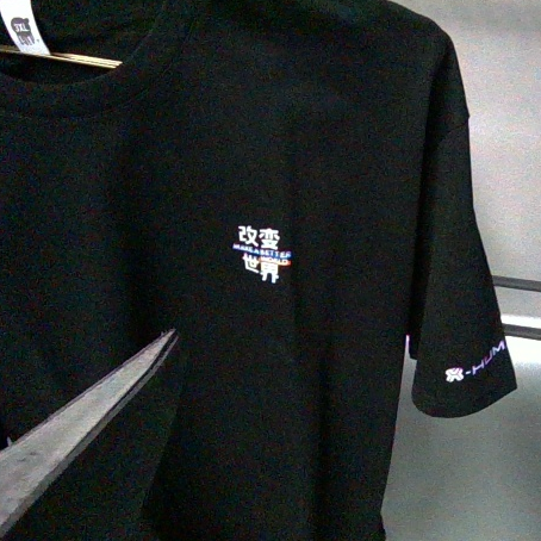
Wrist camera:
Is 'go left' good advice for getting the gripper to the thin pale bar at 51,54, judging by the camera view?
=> Yes
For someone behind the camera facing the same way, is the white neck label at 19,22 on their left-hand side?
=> Yes
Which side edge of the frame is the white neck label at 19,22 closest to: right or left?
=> Left
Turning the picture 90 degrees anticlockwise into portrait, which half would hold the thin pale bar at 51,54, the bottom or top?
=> Bottom
